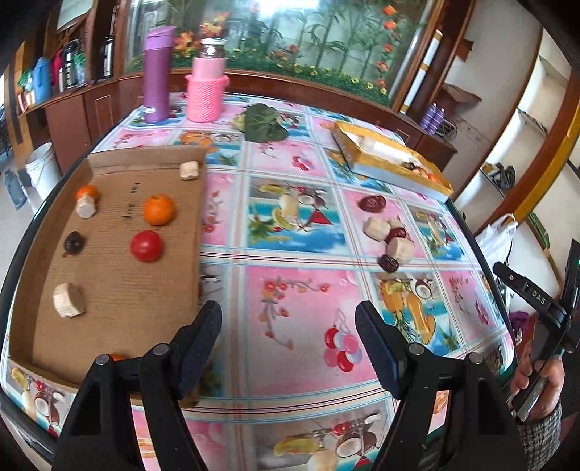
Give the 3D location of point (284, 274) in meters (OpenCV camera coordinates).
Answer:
(-0.004, 0.031, 0.227)

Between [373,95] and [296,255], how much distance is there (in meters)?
1.441

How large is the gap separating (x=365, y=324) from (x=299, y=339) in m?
0.111

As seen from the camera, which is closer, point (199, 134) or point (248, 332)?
point (248, 332)

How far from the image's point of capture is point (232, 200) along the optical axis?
0.895ft

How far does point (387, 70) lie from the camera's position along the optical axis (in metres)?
1.032

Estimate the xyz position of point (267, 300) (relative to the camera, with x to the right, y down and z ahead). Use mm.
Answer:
(-20, 53, 204)

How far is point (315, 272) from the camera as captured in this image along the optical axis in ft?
0.777

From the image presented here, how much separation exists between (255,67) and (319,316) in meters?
1.338

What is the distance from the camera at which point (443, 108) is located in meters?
1.097

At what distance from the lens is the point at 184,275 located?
193mm

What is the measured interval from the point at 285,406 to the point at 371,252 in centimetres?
21.1

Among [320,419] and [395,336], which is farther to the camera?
[320,419]

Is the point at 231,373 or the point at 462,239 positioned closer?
the point at 231,373

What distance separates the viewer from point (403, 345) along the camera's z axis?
0.233 ft

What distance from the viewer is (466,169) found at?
3.933 ft

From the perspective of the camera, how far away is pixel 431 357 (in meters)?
0.063

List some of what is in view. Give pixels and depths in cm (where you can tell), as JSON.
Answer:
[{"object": "red tomato", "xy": [146, 245], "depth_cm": 17.4}, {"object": "green leaf", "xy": [263, 123], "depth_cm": 37.4}, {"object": "flat cardboard tray", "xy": [120, 290], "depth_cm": 16.2}, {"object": "dark fruit", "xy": [74, 243]}, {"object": "pink knitted holder", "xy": [206, 91], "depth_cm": 33.9}, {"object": "purple flask", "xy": [157, 74], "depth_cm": 28.9}]
